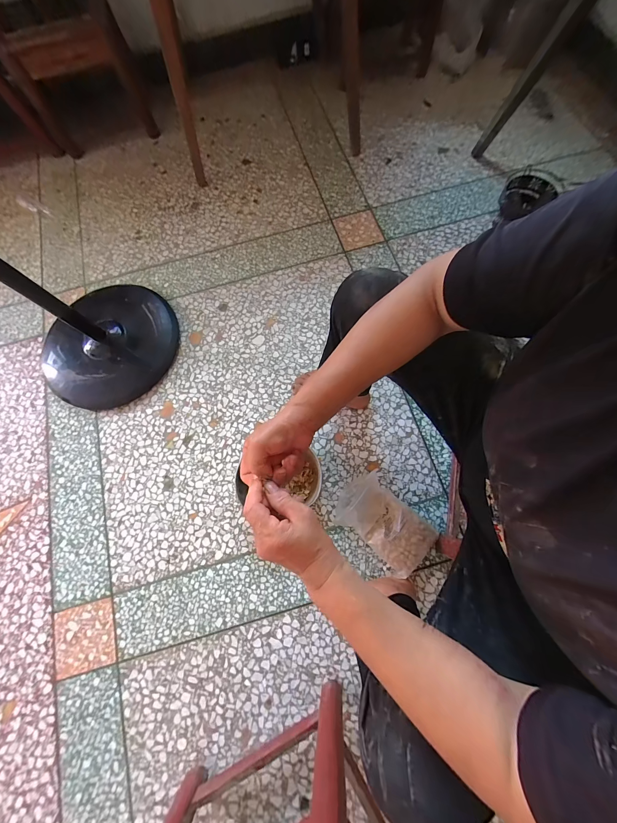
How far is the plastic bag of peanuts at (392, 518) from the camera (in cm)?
68.5
